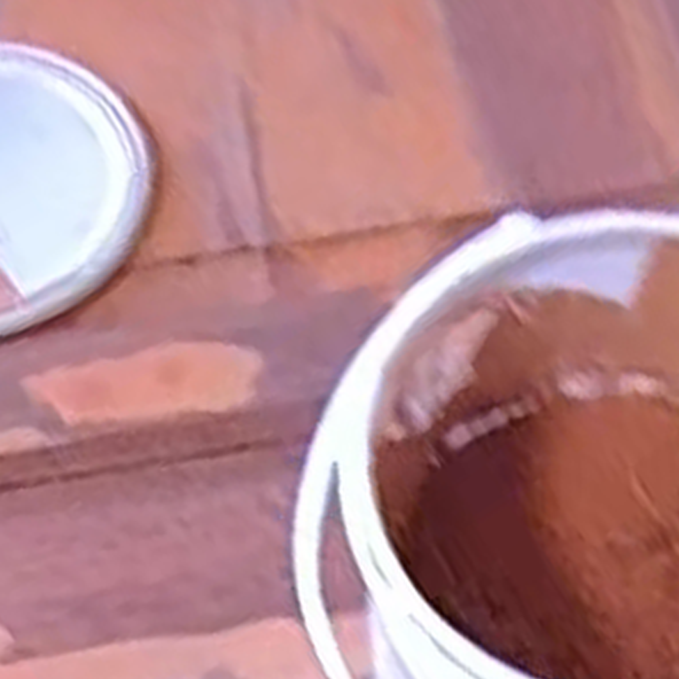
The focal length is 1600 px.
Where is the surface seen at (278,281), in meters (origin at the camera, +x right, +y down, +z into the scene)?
(-0.027, -0.027, 0.745)

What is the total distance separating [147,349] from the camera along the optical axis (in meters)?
0.720

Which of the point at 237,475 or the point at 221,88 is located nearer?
the point at 237,475

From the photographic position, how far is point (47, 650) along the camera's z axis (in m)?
0.644

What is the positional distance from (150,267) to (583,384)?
9.73 inches

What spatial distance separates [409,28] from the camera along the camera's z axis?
2.752ft

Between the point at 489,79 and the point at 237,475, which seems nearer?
the point at 237,475

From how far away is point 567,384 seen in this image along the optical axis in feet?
1.930

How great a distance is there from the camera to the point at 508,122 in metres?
0.809

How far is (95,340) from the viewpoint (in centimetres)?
72.5

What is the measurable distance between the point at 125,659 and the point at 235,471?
0.307 ft

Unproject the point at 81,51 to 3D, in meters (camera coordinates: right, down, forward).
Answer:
(-0.128, -0.144, 0.828)

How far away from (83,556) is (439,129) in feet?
0.937

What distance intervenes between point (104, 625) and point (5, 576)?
0.048 meters

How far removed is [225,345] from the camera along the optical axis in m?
0.718

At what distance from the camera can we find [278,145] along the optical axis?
0.801 m

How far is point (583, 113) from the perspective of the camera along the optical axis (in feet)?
2.657

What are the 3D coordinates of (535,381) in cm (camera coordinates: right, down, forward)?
(7.2, 1.6, 58.4)

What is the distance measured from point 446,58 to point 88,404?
0.269 m
